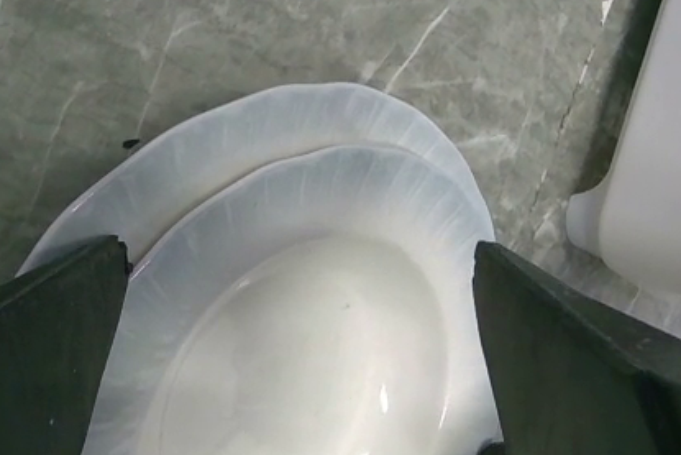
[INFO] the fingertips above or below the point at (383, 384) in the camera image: Above.
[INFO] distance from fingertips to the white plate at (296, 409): 10.5 cm.
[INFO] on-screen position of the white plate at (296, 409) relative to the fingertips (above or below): Below.
